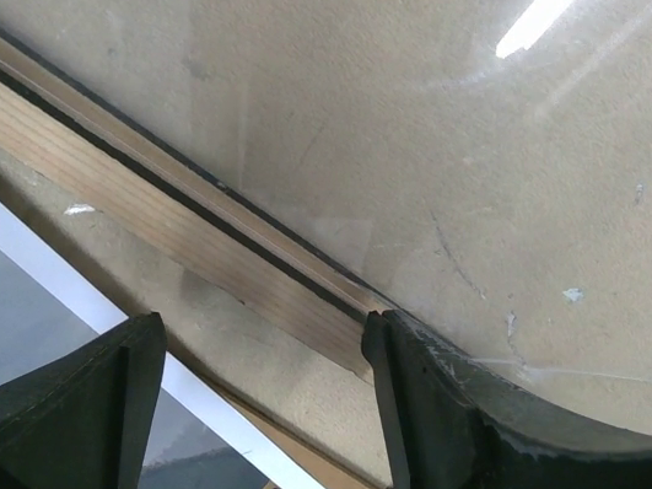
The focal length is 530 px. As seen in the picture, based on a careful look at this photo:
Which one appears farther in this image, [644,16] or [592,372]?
[592,372]

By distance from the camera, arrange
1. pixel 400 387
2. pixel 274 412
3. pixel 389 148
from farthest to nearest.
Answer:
1. pixel 274 412
2. pixel 389 148
3. pixel 400 387

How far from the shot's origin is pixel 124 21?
0.433 ft

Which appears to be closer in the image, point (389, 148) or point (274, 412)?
point (389, 148)

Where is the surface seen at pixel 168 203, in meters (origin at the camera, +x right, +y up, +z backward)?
(-0.045, 0.012, -0.149)

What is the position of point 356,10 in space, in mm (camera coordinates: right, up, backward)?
(8, 61, -136)

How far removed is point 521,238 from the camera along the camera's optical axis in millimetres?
166

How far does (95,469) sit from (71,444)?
13 mm

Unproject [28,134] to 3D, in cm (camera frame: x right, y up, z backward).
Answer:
(-8.1, 3.0, -13.9)

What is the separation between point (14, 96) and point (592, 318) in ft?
0.62

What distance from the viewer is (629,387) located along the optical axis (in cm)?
19.2

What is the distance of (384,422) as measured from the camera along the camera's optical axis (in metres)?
0.15

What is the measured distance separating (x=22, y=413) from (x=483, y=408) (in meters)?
0.07

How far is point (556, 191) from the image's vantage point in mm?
161

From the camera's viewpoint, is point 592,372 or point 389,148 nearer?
point 389,148

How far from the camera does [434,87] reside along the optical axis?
14.6cm

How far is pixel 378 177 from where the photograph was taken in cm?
15.4

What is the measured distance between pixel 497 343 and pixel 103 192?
0.441ft

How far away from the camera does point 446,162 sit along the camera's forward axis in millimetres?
155

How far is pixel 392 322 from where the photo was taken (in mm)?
140

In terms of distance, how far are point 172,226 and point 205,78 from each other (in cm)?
4.3

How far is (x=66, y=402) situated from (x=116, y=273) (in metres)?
0.08

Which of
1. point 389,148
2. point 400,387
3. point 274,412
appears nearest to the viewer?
point 400,387
